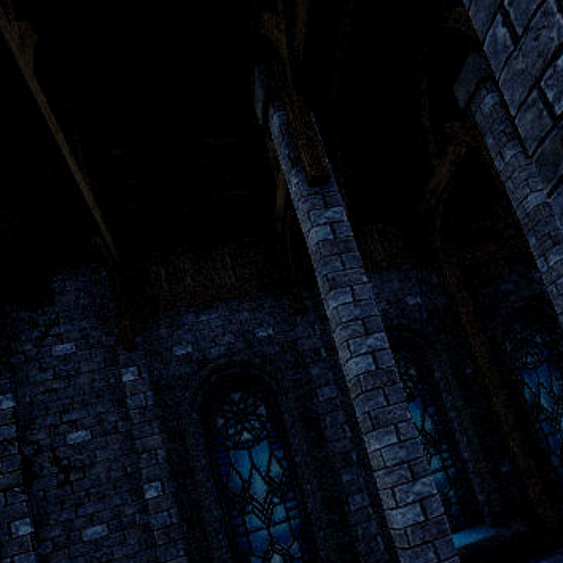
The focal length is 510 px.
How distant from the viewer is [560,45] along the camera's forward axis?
1.89 metres

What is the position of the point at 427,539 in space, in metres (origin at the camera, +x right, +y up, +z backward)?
(1.43, -2.57, -4.58)

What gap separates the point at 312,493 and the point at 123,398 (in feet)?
11.5

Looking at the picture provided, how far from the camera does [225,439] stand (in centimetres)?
890

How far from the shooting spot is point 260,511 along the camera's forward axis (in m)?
8.40

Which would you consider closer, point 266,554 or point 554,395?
point 266,554

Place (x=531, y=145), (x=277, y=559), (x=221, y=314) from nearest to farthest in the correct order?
(x=531, y=145) < (x=277, y=559) < (x=221, y=314)

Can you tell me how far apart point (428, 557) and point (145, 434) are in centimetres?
531

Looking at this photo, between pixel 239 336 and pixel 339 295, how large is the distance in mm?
3973

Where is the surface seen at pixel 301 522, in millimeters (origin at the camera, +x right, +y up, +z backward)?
(342, -4171, -8338)

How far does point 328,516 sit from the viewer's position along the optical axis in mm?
7886

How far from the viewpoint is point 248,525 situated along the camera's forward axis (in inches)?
327

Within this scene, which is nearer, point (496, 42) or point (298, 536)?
point (496, 42)

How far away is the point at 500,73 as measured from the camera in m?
2.27

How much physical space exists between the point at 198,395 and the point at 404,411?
178 inches

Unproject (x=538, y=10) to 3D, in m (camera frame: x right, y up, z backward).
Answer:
(1.00, 1.03, -1.98)

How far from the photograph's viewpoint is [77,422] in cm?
854

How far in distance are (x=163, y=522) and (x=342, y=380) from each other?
12.2 ft

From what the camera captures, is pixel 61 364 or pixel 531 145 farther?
pixel 61 364

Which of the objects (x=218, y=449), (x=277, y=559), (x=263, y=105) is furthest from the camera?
(x=218, y=449)

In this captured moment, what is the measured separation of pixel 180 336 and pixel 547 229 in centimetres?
619

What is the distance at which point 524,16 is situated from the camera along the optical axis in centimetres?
206

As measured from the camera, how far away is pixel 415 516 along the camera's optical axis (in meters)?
4.68
